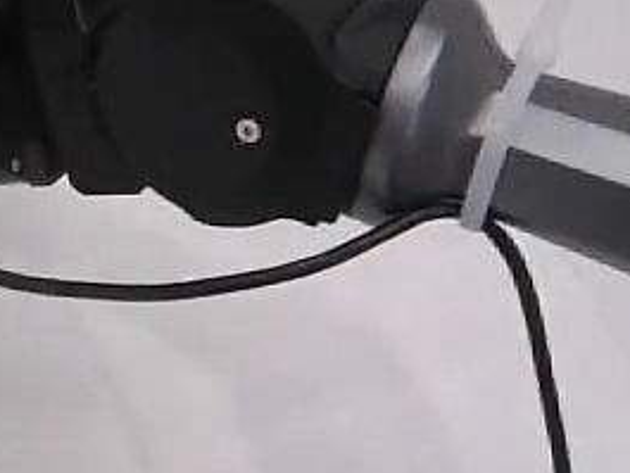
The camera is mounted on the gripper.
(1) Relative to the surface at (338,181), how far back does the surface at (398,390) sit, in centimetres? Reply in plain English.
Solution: 35.9 cm more distance.
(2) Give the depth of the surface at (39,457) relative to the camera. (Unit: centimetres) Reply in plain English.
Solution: Maybe 45.3 cm.
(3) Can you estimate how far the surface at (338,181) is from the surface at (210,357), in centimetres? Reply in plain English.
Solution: They're about 29.5 cm apart.
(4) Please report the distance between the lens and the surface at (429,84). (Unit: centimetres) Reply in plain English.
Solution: I'd say 25.2 cm.
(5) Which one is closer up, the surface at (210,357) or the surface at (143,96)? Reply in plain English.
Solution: The surface at (143,96), it seems.
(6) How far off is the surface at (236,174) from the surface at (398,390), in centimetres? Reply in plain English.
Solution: It comes to 37.2 cm.
